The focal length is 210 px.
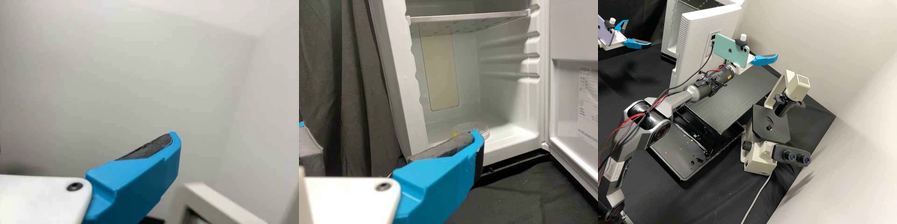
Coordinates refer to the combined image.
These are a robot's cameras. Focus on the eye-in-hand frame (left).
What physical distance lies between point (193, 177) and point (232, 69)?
42.5 cm

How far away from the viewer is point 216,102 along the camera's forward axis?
0.779 metres

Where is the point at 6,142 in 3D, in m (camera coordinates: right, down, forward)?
(-0.505, 0.110, 0.750)

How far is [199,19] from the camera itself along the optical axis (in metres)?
0.743

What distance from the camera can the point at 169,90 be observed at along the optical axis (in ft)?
2.492

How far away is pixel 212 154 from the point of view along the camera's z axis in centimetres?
79.6

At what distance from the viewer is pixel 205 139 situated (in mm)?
789

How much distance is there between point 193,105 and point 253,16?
0.377 m

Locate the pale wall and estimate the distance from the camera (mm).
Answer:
(93, 93), 747 mm

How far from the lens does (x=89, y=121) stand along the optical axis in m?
0.758

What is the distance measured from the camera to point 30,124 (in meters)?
0.748

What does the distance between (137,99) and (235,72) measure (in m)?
0.373

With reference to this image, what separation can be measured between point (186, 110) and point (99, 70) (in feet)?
1.132

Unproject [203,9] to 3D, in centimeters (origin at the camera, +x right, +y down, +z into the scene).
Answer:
(18.8, -35.8, 74.1)

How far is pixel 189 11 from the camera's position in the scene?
0.738 meters
